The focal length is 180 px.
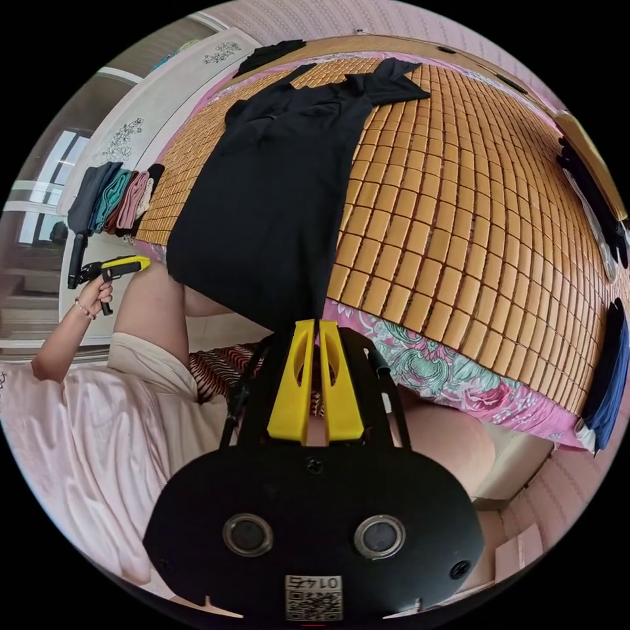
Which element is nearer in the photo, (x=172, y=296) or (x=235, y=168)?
(x=235, y=168)

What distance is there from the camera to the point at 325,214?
0.179 m

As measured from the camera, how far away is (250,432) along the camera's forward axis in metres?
0.057

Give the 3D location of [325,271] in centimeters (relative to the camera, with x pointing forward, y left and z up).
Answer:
(17.6, -0.9, 4.9)

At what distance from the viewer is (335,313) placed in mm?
184

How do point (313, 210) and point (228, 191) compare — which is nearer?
point (313, 210)

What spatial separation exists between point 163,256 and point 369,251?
1.462ft

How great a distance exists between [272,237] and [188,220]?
0.226 m

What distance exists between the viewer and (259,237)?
0.212 metres

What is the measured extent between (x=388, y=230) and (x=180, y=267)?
365 millimetres

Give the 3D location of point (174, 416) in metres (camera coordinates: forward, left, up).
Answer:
(0.175, 0.179, -0.120)

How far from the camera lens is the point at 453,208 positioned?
13.5 cm

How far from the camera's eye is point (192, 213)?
268 mm

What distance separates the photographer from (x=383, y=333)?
6.65 inches

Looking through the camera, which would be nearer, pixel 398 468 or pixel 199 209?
pixel 398 468

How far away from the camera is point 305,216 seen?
0.617 feet

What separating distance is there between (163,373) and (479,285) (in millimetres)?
447

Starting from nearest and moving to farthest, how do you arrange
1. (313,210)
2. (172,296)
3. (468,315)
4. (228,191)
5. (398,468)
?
(398,468) < (468,315) < (313,210) < (228,191) < (172,296)

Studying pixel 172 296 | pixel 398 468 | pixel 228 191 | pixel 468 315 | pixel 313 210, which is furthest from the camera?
pixel 172 296

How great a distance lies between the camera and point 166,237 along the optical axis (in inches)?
12.01

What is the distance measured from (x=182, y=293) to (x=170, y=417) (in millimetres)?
299

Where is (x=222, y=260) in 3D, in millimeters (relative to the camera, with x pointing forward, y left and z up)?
(239, 136, 88)

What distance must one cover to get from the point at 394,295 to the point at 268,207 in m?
0.189
